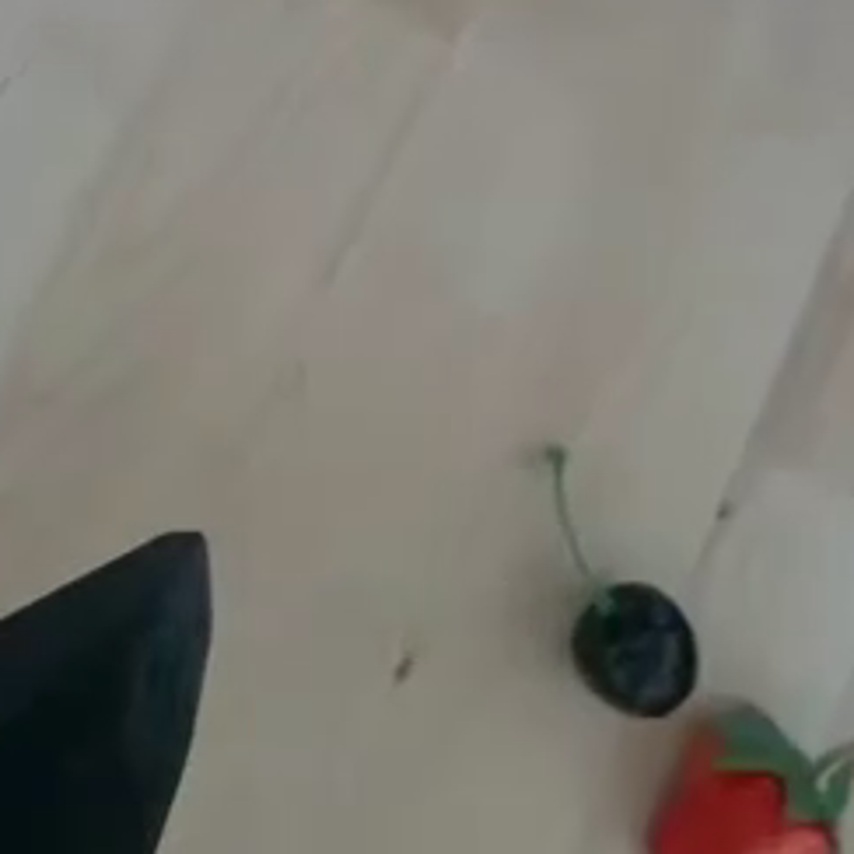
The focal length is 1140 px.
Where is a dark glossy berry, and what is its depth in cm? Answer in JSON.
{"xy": [628, 635], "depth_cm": 20.9}
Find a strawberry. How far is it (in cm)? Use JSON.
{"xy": [754, 806], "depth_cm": 21.1}
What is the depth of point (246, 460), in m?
0.207
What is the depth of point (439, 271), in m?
0.217
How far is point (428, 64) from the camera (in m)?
0.216
